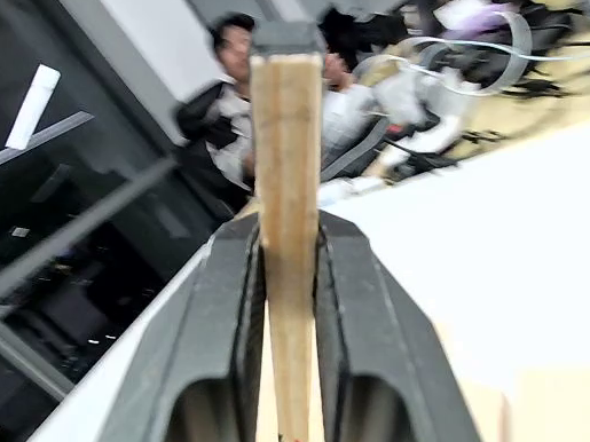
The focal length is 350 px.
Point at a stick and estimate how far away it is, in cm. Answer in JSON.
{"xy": [286, 79], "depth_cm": 6.7}
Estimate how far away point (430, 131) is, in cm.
49.8
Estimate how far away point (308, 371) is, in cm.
9.8
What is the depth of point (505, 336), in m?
0.215
